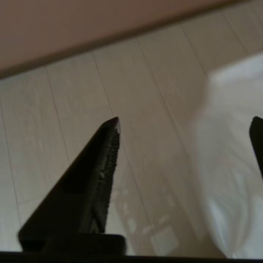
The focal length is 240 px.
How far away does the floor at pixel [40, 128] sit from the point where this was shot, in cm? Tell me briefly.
The floor at pixel [40, 128] lies at roughly 92.3 centimeters from the camera.
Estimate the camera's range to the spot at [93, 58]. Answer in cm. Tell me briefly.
The spot at [93, 58] lies at roughly 98.2 centimeters from the camera.
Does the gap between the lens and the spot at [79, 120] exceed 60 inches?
no
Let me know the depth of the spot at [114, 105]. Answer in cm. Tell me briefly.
The spot at [114, 105] appears at a camera distance of 90.2 centimeters.
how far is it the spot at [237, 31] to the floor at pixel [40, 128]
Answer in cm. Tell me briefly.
The Euclidean distance from the spot at [237, 31] to the floor at pixel [40, 128] measures 85.1 centimeters.
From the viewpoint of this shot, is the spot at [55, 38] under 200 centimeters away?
yes
